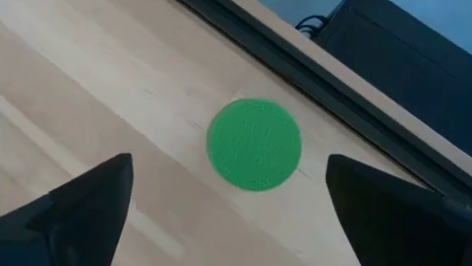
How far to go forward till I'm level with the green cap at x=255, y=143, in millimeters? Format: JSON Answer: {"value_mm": 42}
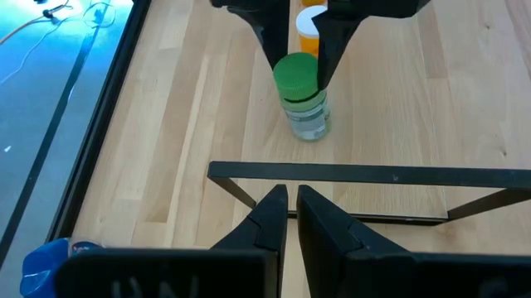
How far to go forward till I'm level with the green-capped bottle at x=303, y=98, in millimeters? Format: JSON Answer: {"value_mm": 147}
